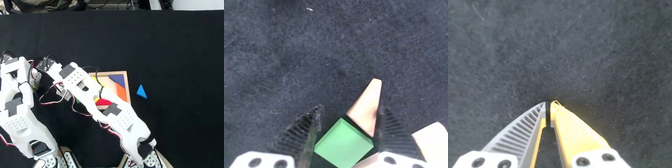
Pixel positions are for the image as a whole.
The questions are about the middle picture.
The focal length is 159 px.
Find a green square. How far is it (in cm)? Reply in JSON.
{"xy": [343, 141], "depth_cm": 12.8}
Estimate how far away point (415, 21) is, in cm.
11.5
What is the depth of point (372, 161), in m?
0.14
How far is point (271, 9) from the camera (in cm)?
11.1
